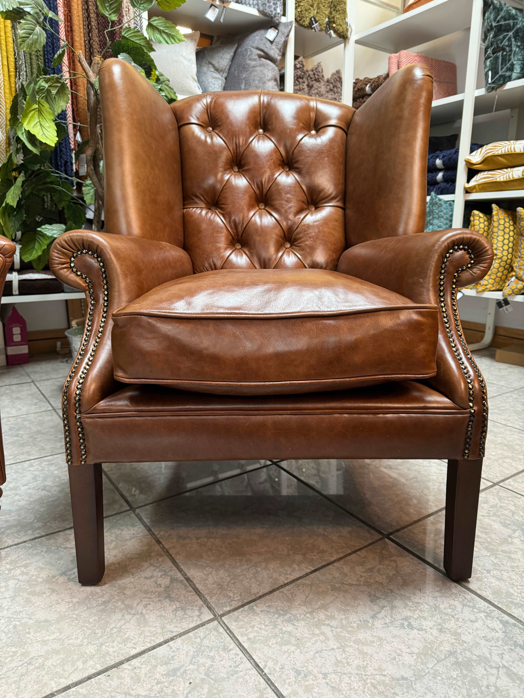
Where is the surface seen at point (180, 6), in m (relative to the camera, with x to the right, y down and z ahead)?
(-0.35, -1.48, 2.06)

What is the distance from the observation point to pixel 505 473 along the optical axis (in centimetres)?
124

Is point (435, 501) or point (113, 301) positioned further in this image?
point (435, 501)

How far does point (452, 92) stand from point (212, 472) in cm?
243

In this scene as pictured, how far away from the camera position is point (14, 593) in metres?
0.81

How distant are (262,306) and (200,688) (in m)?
0.54

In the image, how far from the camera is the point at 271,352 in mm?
732

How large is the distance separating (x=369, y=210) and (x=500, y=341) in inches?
65.5

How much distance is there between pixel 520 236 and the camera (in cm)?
206

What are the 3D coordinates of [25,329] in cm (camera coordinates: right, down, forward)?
(-114, -9, 230)

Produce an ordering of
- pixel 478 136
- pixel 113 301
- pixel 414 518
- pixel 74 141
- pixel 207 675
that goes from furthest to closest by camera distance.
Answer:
pixel 478 136 → pixel 74 141 → pixel 414 518 → pixel 113 301 → pixel 207 675

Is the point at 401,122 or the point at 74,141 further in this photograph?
the point at 74,141

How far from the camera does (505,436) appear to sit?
1.47m

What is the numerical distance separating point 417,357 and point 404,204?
0.52 m

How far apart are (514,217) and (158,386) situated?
6.42 ft

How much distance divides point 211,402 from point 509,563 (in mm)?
637

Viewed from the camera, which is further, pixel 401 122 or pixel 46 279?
pixel 46 279

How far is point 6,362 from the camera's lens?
2.27 metres

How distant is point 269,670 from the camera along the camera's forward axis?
0.66m

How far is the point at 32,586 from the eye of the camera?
83 cm

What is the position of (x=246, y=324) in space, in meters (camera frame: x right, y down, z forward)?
(-0.02, -0.04, 0.73)

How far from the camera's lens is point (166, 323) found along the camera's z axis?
73cm

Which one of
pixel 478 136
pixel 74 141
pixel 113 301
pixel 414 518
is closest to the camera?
pixel 113 301
